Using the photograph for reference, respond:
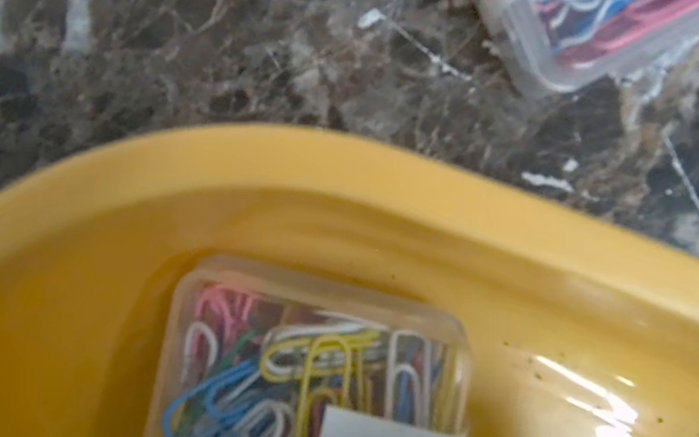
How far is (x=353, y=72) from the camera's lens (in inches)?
4.73

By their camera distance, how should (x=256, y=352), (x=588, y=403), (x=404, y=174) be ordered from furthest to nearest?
(x=588, y=403) → (x=256, y=352) → (x=404, y=174)

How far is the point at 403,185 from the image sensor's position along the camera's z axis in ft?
0.186

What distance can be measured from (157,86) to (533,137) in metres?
0.079

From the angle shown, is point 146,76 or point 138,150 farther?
point 146,76

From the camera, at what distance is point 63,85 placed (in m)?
0.120

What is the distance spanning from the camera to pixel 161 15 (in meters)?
0.119

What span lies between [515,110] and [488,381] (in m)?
0.052

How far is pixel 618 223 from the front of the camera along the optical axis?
0.121m

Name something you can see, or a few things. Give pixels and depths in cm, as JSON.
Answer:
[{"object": "cases", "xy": [604, 36], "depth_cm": 10.0}]

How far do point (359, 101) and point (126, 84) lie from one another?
0.160ft

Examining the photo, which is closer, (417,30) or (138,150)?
(138,150)

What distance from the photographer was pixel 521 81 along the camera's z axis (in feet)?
0.368

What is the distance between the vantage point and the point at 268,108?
0.394 feet

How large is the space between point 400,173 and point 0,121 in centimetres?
10.1

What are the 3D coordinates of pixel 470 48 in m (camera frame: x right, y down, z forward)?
(0.025, -0.033, 0.120)

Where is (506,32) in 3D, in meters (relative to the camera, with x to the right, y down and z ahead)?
(0.028, -0.032, 0.105)

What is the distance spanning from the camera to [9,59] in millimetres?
119
